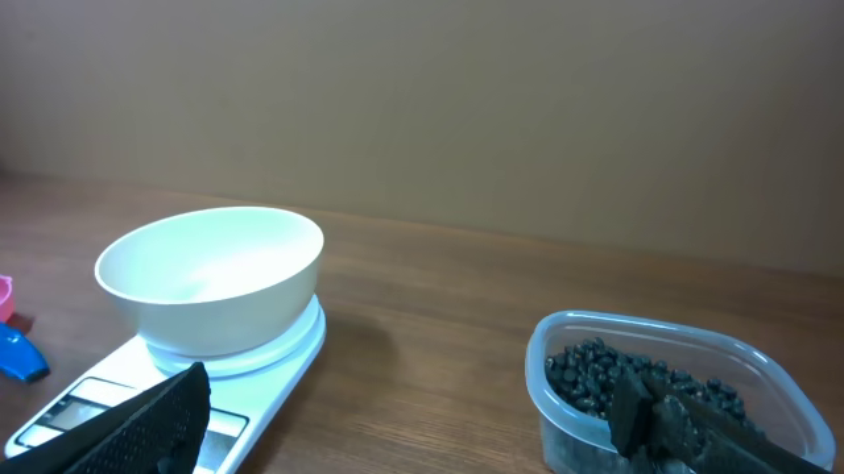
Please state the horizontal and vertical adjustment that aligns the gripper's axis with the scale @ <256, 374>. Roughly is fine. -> Left by 124 millimeters and down by 159 millimeters
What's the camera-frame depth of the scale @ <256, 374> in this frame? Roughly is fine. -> Around 323 millimeters
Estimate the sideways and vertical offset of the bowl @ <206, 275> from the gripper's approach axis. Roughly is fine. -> Left by 202 millimeters and down by 131 millimeters
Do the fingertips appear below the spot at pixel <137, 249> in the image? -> Yes
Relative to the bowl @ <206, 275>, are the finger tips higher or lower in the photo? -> Lower
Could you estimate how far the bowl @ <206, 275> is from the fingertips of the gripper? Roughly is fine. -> Around 368 millimeters
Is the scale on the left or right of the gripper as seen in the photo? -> Left
